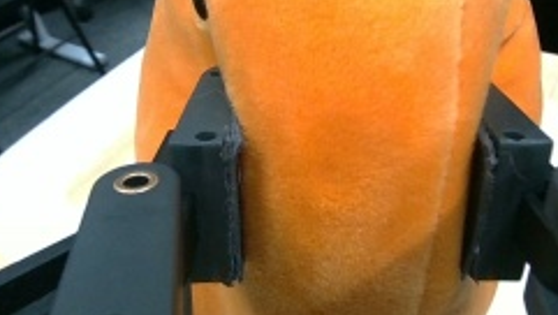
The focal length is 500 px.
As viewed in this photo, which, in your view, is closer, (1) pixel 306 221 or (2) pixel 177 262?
(2) pixel 177 262

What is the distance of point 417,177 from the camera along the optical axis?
0.080 meters

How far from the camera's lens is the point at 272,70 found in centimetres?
7.8

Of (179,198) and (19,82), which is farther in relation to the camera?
(19,82)

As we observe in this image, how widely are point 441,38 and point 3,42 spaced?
2371 millimetres

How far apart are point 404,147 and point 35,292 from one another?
2.27 inches

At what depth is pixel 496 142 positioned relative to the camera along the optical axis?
0.263 feet

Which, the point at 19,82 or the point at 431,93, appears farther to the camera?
the point at 19,82

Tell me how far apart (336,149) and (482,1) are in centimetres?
3.2

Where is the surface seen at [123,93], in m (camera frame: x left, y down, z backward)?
(0.097, -0.040, -0.318)

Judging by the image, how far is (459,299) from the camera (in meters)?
0.098

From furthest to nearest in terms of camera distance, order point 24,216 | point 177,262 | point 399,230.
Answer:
point 24,216, point 399,230, point 177,262

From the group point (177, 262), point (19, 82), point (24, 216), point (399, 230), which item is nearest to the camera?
point (177, 262)

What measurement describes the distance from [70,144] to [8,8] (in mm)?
1353

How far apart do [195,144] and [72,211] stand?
0.257 meters

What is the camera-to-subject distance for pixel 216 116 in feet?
0.284

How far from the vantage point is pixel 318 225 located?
8.5 centimetres

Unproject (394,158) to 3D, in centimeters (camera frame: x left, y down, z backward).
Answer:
(-1.8, 0.0, -7.9)

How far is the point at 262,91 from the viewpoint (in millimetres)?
80

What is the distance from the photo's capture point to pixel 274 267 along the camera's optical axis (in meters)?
0.091

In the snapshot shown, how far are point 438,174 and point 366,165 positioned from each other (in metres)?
0.012

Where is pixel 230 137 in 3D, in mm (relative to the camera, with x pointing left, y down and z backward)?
(8, -3, -82)

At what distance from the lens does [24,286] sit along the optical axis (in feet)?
0.238
